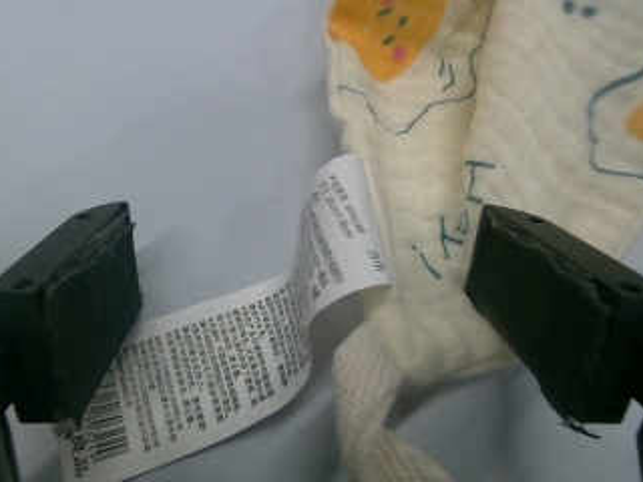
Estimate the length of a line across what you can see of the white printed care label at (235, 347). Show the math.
Real span ≈ 2.8 cm
Opposite edges: (200, 306), (284, 404)
Apparent span = √((284 - 200)² + (404 - 306)²) = 129 px
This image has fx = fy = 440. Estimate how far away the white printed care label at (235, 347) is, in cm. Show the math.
Depth = focal length · real span / apparent span = 440 · 2.8 / 129 = 9.6 cm
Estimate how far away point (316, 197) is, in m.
0.08
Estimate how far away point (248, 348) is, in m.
0.10
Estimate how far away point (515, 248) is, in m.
0.08
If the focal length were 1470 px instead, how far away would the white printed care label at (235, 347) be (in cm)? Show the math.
Depth = focal length · real span / apparent span = 1470 · 2.8 / 129 = 31.9 cm
